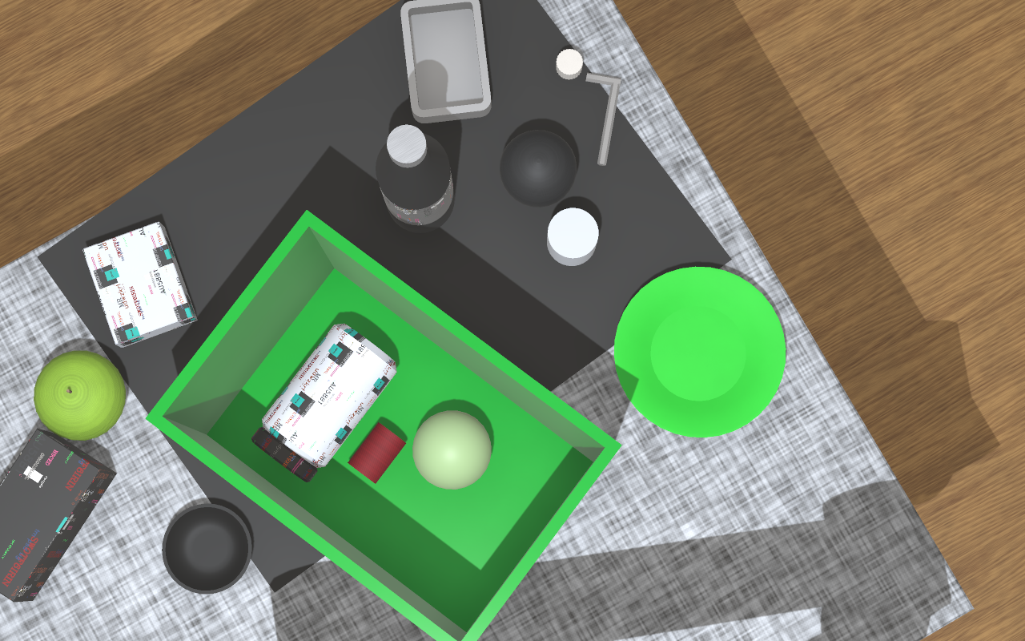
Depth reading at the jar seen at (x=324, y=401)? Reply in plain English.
The scene depth at the jar seen at (x=324, y=401) is 1.64 meters.
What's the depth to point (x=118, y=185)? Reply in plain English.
Point (x=118, y=185) appears at a camera distance of 2.59 meters.
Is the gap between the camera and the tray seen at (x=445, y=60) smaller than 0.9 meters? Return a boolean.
false
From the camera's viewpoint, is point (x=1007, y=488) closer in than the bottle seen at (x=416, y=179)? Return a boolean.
false
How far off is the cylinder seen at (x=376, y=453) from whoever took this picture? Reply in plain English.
In camera coordinates, the cylinder seen at (x=376, y=453) has a depth of 1.67 meters.
